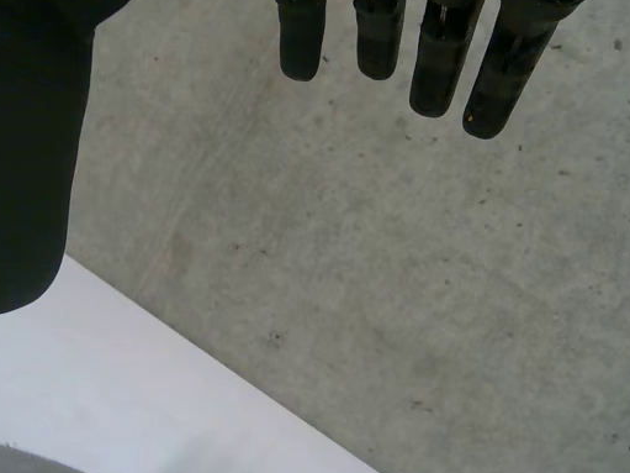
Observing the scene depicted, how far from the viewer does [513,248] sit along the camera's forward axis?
1.997ft

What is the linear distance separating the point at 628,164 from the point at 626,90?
0.084 metres

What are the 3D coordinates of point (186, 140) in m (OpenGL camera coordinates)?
(-0.179, 0.134, -0.670)

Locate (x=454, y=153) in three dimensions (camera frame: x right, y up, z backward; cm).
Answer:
(17.1, 10.2, -61.3)

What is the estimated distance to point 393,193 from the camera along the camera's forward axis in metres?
0.628

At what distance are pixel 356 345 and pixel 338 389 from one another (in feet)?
0.220

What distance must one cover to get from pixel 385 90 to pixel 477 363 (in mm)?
363

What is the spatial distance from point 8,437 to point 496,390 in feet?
1.770

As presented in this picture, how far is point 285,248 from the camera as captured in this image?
0.656 m

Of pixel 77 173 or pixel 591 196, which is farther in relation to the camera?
pixel 77 173

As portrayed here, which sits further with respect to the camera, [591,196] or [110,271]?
[110,271]

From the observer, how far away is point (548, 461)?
0.617 m

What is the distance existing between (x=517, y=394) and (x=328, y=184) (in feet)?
1.166

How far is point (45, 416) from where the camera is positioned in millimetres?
415

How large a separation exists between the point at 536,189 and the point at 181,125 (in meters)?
0.468

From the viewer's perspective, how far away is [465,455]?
0.633m

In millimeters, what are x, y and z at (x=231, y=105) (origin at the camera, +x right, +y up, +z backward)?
(-114, 178, -658)

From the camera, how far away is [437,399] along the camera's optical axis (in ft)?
2.082

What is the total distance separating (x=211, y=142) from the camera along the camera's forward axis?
0.665 metres

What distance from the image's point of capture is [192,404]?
0.552 metres
